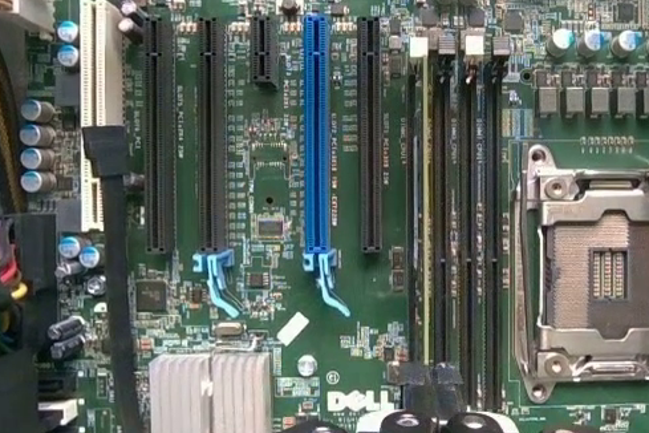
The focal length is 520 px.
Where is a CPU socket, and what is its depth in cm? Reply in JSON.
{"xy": [608, 259], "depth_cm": 21.0}
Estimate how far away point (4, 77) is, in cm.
19.1
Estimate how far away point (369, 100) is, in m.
0.20
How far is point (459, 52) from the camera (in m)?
0.21
